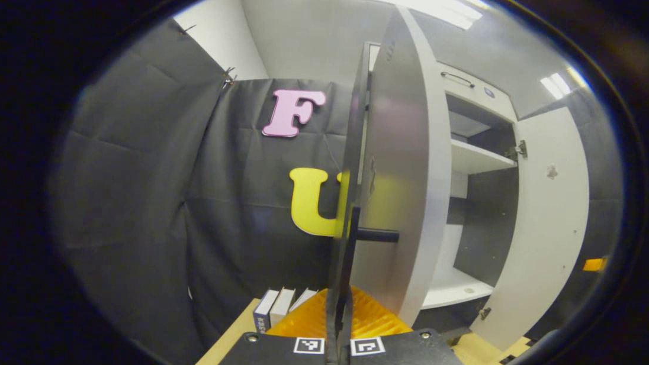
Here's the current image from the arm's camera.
Q1. depth check: the white shoe cabinet seen at x=475, y=158 vs point x=398, y=110, which is farther
Return JSON.
A1. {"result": "white shoe cabinet seen at x=475, y=158"}

Q2. depth check: point x=177, y=187 vs point x=357, y=296, which is farther
Return JSON.
A2. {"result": "point x=177, y=187"}

Q3. depth check: point x=235, y=165 vs point x=467, y=181, which is farther
Return JSON.
A3. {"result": "point x=235, y=165"}

